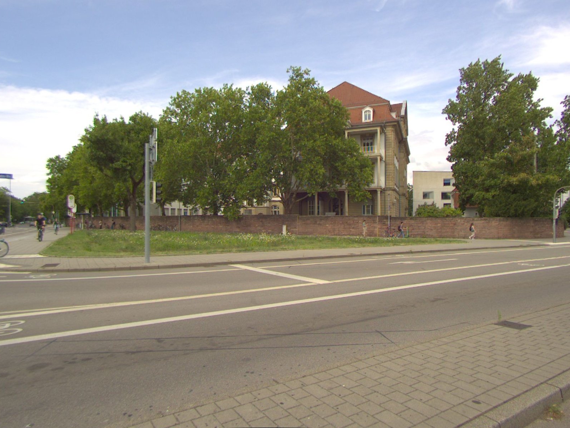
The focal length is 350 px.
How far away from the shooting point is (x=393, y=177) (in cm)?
5460

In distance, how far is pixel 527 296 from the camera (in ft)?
24.0

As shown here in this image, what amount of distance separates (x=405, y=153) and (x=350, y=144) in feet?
127

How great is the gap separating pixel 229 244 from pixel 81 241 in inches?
326

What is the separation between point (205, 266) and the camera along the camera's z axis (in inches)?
515

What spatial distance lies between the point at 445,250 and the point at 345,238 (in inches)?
325

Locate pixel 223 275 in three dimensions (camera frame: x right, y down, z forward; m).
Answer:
(-1.85, 1.79, 10.48)

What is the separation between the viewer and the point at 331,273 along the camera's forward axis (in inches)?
437

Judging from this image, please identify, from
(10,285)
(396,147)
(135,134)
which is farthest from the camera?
(396,147)

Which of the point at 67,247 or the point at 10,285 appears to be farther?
the point at 67,247

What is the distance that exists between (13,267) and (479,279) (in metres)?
14.9

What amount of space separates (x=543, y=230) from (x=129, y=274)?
4825 centimetres

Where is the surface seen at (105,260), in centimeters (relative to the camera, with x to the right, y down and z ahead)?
(-705, 174, 1352)

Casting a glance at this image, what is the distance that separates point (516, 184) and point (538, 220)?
6.65 m

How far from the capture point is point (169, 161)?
146 ft

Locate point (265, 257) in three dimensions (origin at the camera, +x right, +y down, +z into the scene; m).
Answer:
(-0.89, 1.90, 15.90)

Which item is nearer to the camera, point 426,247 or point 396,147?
point 426,247

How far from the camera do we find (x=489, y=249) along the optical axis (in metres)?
22.2

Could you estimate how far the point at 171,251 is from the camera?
1633 cm

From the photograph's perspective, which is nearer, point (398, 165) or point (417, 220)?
point (417, 220)

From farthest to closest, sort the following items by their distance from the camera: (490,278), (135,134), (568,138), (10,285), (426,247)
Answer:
(568,138) > (135,134) > (426,247) > (490,278) > (10,285)

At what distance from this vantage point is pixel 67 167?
60.5 metres

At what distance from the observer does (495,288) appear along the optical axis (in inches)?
327
